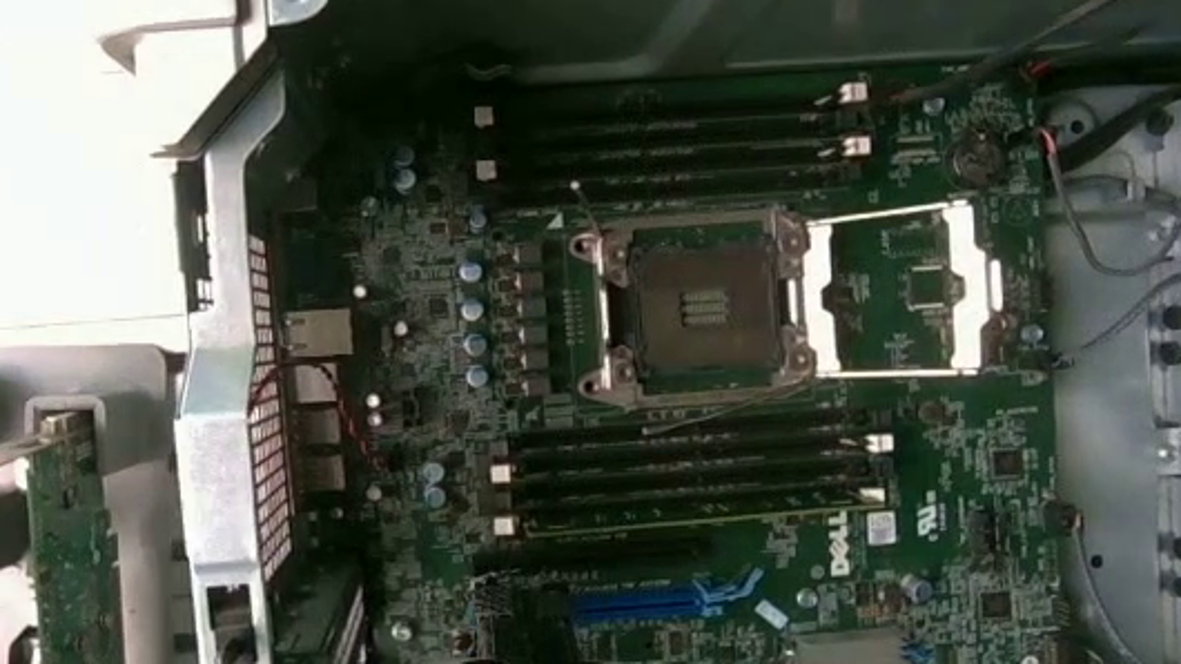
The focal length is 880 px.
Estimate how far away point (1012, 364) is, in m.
0.351
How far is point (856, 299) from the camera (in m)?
0.350
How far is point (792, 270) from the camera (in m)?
0.345
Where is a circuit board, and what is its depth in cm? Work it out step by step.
Pixel: (680, 379)
Edges: (305, 452), (1053, 418)
Apparent size = sqrt((1053 - 305)^2 + (452 - 418)^2) = 749 px
Real size: about 30.0 cm
Depth = focal length * real size / apparent size = 880 * 30.0 / 749 = 35.2 cm
